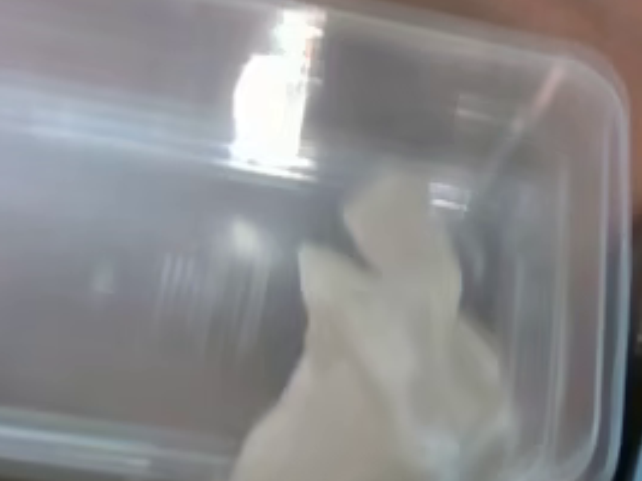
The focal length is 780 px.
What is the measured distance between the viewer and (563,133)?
0.239 meters

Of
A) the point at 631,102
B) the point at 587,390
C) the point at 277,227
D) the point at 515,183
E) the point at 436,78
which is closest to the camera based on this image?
the point at 587,390

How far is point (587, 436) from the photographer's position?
191mm

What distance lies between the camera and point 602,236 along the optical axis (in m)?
0.210

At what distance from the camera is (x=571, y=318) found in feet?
0.717

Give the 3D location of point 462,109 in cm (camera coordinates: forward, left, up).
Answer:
(25.8, -4.8, 4.4)

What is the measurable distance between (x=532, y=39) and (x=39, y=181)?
0.217 m

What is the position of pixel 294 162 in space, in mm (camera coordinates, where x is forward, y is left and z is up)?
(317, 9, 31)

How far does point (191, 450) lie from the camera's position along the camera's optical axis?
276 mm

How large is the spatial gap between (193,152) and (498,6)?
155 mm

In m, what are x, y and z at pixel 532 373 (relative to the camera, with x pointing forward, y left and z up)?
(0.289, -0.081, -0.051)

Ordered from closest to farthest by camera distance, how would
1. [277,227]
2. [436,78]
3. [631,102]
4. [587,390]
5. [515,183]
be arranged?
[587,390] < [436,78] < [515,183] < [277,227] < [631,102]

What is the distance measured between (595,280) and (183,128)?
0.179 meters

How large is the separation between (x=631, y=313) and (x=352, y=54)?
0.157 m

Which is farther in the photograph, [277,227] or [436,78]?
[277,227]

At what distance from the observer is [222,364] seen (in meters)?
0.289

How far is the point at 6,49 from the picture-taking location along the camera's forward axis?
291 millimetres

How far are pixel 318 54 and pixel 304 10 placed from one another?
0.019 meters

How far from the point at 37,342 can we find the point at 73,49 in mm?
103

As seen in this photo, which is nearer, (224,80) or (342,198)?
(224,80)

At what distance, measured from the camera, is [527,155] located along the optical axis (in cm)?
26.0

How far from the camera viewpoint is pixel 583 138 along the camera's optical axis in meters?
0.232

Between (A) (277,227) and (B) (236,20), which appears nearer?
(B) (236,20)
